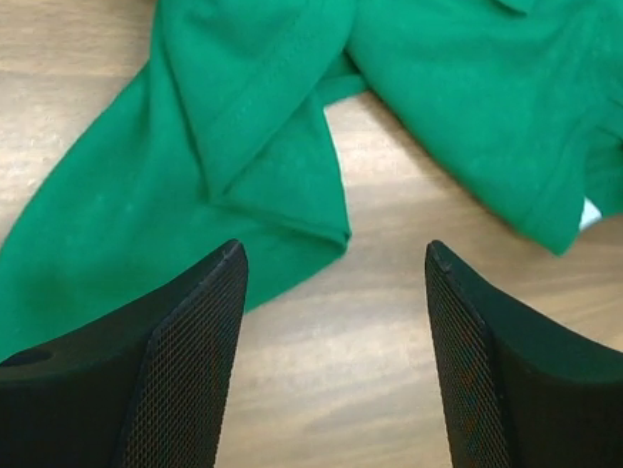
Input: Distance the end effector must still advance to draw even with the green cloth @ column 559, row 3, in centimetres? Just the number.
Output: 15.4
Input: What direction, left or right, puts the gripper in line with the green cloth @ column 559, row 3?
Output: right
